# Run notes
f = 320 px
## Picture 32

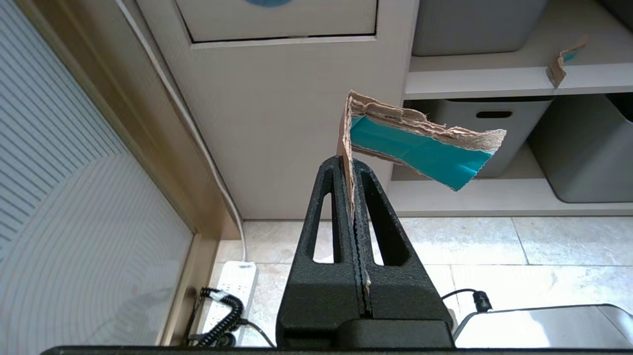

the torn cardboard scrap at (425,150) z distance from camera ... 11.6 cm.
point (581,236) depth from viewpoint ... 87.1 cm.
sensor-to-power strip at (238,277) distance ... 84.8 cm.
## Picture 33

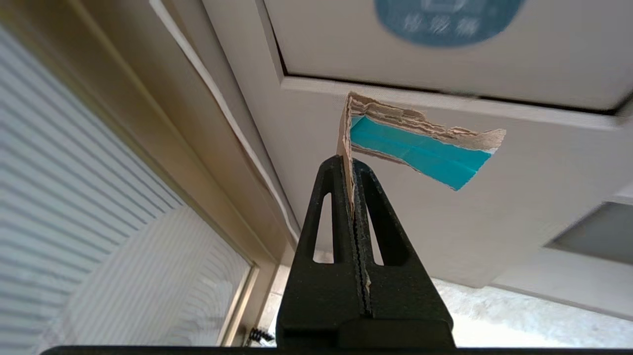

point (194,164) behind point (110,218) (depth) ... 7.5 cm.
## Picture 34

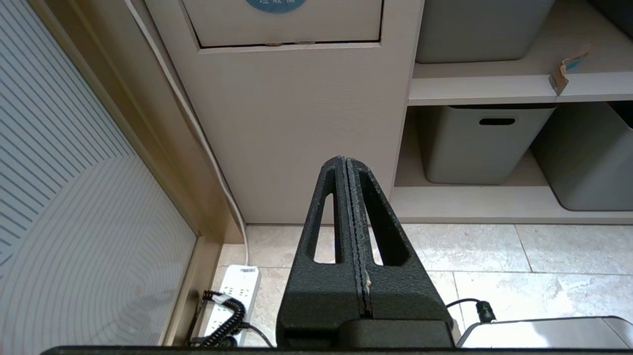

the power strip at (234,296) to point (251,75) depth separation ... 24.3 cm.
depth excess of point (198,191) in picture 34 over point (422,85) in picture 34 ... 13.7 cm.
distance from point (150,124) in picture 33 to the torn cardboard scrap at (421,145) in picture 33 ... 30.9 cm.
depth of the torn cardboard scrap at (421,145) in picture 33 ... 11.4 cm.
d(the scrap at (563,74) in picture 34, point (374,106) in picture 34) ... 34.5 cm.
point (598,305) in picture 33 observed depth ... 66.9 cm.
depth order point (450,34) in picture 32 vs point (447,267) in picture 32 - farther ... Point (447,267) in picture 32.
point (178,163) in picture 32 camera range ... 69.5 cm.
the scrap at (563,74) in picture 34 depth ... 58.6 cm.
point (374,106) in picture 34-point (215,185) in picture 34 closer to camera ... Point (374,106) in picture 34.
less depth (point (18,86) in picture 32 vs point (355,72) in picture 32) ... Point (18,86) in picture 32.
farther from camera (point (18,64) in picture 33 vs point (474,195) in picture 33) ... Point (474,195) in picture 33.
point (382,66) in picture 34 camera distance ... 54.4 cm.
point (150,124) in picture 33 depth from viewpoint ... 33.8 cm.
